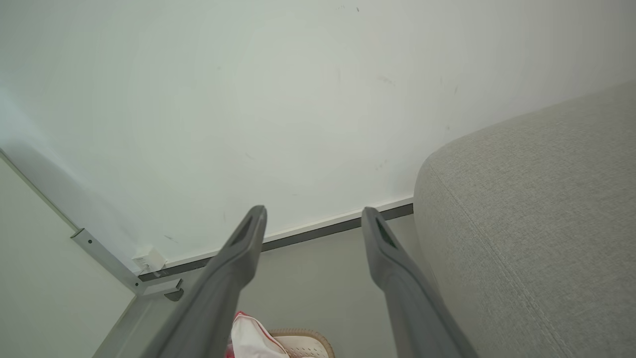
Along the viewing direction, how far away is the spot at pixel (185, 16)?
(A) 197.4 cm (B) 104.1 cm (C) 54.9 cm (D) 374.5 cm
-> (C)
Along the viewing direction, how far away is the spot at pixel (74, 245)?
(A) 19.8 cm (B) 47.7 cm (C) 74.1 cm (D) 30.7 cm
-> (C)
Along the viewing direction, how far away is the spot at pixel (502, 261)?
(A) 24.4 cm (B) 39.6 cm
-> (A)
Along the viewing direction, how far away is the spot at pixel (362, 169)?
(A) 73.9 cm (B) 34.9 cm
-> (A)
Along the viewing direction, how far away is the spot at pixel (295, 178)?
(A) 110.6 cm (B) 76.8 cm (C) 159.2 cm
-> (B)
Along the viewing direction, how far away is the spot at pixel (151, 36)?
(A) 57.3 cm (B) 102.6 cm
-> (A)
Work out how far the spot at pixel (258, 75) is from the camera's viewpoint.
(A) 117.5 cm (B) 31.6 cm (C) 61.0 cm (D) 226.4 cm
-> (C)
